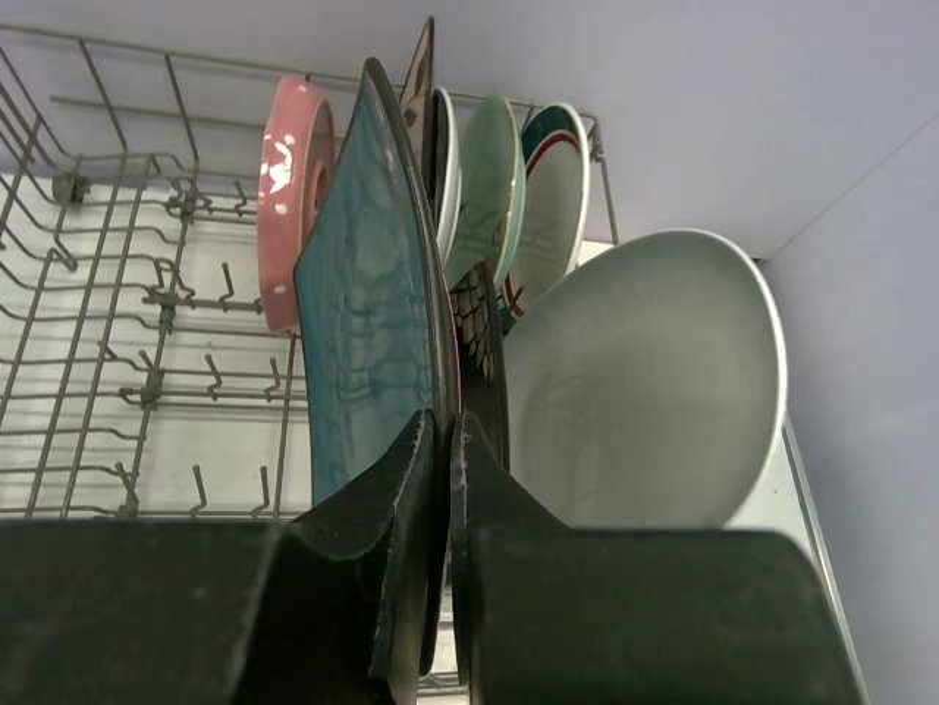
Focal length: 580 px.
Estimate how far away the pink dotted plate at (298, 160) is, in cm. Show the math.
Actual span ≈ 17.4 cm
Edges: (279, 331), (307, 81)
Span in pixels = √((307 − 279)² + (331 − 81)²) = 252 px
Depth = focal length × actual span ÷ span in pixels = 580 × 17.4 ÷ 252 = 40.0 cm
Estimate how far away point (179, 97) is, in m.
0.494
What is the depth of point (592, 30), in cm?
45.4
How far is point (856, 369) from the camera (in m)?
0.594
